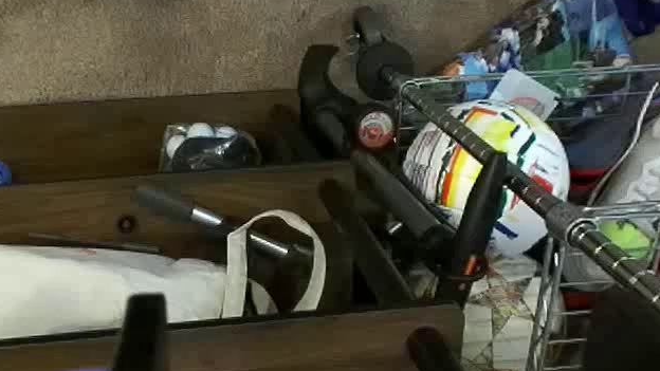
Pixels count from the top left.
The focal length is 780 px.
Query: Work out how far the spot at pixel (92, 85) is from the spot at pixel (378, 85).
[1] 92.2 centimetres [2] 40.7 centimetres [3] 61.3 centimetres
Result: 2
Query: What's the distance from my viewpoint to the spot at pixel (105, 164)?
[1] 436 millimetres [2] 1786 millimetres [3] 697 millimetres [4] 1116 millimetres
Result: 4
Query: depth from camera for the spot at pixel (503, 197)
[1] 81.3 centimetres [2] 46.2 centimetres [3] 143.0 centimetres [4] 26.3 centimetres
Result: 1
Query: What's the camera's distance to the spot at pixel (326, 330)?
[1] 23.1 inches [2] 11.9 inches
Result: 1
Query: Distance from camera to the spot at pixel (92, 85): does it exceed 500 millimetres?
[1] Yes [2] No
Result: 1
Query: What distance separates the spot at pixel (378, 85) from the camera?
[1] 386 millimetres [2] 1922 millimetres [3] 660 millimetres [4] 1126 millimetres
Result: 4
